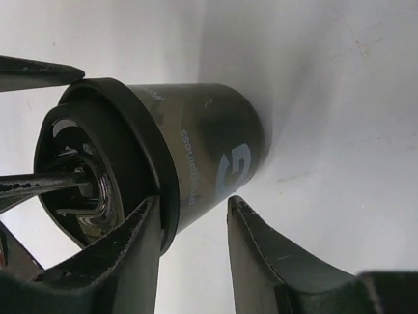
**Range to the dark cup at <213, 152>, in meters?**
0.181

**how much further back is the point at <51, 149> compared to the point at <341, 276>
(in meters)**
0.106

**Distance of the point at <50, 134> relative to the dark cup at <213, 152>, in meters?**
0.077

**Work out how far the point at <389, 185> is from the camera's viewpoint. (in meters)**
0.183

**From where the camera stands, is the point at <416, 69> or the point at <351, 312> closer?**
point at <351, 312>

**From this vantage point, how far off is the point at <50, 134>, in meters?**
0.175

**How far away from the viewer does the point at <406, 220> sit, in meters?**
0.182

